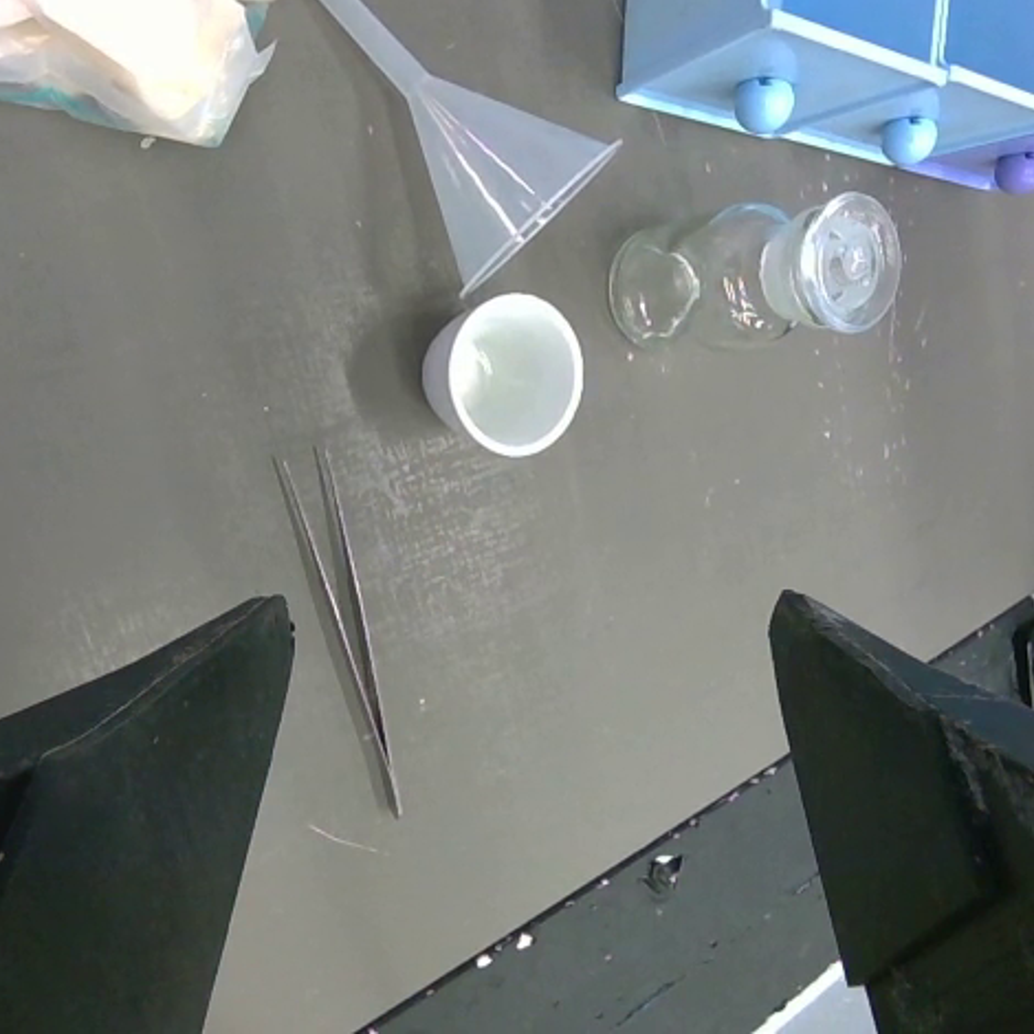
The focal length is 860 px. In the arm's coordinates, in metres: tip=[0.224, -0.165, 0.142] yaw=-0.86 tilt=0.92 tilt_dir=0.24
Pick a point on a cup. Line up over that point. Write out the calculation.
Cup: at (502, 372)
Where the gripper would land: (310, 540)
Gap right in the image: about 0.057 m
Gap up in the image: about 0.051 m
Image right, in the arm's axes = (cos(yaw), sin(yaw)) = (cos(-0.86), sin(-0.86)) = (0.652, -0.758)
Image up, in the arm's axes = (-sin(yaw), cos(yaw)) = (0.758, 0.652)
Move = gap right * image right + gap up * image up = 0.057 * (0.652, -0.758) + 0.051 * (0.758, 0.652) = (0.076, -0.010) m
New position = tip + move = (0.224, -0.165) + (0.076, -0.010) = (0.300, -0.175) m
Distance to move = sqrt(0.076^2 + (-0.010)^2) = 0.077 m
Lined up already (within 0.02 m)? 0.077 >= 0.02, so no
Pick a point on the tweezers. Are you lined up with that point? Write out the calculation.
Tweezers: at (361, 665)
Where the gripper would land: (310, 540)
Gap right in the image: about 0.017 m
Gap up in the image: about -0.041 m
Image right, in the arm's axes = (cos(yaw), sin(yaw)) = (cos(-0.86), sin(-0.86)) = (0.652, -0.758)
Image up, in the arm's axes = (-sin(yaw), cos(yaw)) = (0.758, 0.652)
Move = gap right * image right + gap up * image up = 0.017 * (0.652, -0.758) + (-0.041) * (0.758, 0.652) = (-0.020, -0.040) m
New position = tip + move = (0.224, -0.165) + (-0.020, -0.040) = (0.204, -0.205) m
Distance to move = sqrt((-0.020)^2 + (-0.040)^2) = 0.045 m
Lined up (within 0.02 m)? 0.045 >= 0.02, so no
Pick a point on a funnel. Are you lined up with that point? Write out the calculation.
Funnel: at (502, 166)
Where the gripper would land: (310, 540)
Gap right in the image: about 0.042 m
Gap up in the image: about 0.106 m
Image right, in the arm's axes = (cos(yaw), sin(yaw)) = (cos(-0.86), sin(-0.86)) = (0.652, -0.758)
Image up, in the arm's axes = (-sin(yaw), cos(yaw)) = (0.758, 0.652)
Move = gap right * image right + gap up * image up = 0.042 * (0.652, -0.758) + 0.106 * (0.758, 0.652) = (0.108, 0.037) m
New position = tip + move = (0.224, -0.165) + (0.108, 0.037) = (0.332, -0.128) m
Distance to move = sqrt(0.108^2 + 0.037^2) = 0.114 m
Lined up (within 0.02 m)? 0.114 >= 0.02, so no
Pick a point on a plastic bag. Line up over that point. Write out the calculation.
Plastic bag: at (150, 56)
Where the gripper would land: (310, 540)
Gap right in the image: about -0.046 m
Gap up in the image: about 0.118 m
Image right, in the arm's axes = (cos(yaw), sin(yaw)) = (cos(-0.86), sin(-0.86)) = (0.652, -0.758)
Image up, in the arm's axes = (-sin(yaw), cos(yaw)) = (0.758, 0.652)
Move = gap right * image right + gap up * image up = -0.046 * (0.652, -0.758) + 0.118 * (0.758, 0.652) = (0.059, 0.112) m
New position = tip + move = (0.224, -0.165) + (0.059, 0.112) = (0.283, -0.053) m
Distance to move = sqrt(0.059^2 + 0.112^2) = 0.127 m
Lined up already (within 0.02 m)? 0.127 >= 0.02, so no
